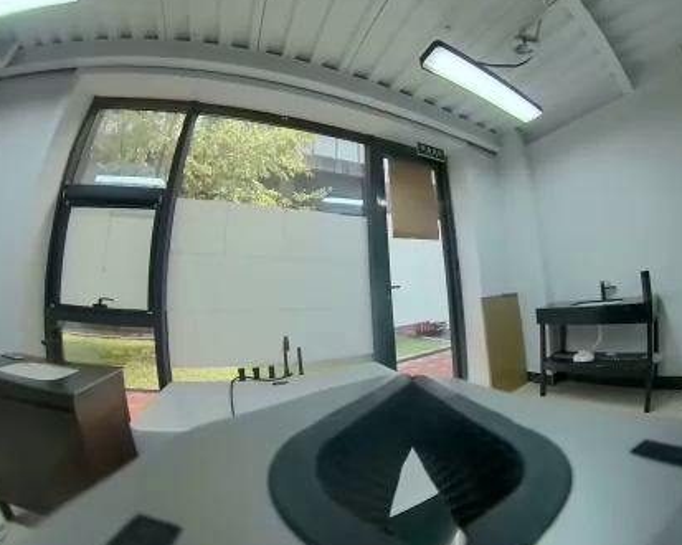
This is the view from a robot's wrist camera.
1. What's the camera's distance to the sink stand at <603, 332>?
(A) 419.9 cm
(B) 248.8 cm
B
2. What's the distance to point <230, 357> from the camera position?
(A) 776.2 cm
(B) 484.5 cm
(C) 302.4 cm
C
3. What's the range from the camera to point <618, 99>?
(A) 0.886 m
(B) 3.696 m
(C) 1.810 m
C
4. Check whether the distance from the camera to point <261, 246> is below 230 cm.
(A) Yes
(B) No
B
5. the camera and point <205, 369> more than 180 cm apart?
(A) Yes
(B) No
A
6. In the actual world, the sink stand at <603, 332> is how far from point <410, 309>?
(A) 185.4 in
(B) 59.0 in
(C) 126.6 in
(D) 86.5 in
C
